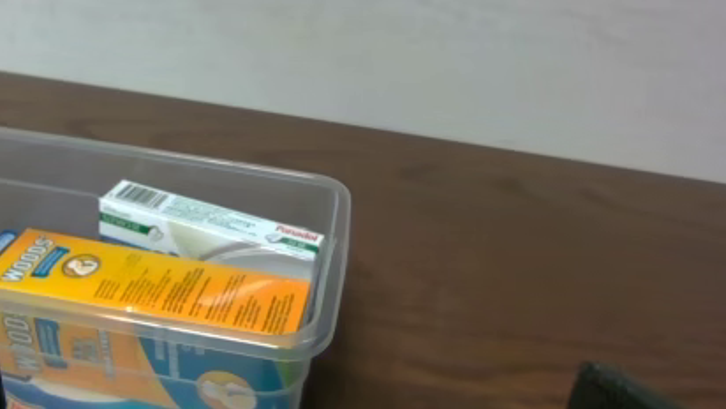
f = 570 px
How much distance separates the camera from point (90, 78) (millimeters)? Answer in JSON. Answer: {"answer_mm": 616}
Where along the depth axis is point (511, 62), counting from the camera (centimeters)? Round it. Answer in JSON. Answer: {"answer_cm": 56}
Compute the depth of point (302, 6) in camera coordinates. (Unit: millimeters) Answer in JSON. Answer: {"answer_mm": 554}
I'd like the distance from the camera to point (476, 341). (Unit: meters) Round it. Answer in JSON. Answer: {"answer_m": 0.36}
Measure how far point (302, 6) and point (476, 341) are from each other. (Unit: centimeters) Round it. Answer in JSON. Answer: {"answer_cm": 36}
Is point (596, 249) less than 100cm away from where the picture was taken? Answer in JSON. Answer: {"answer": true}
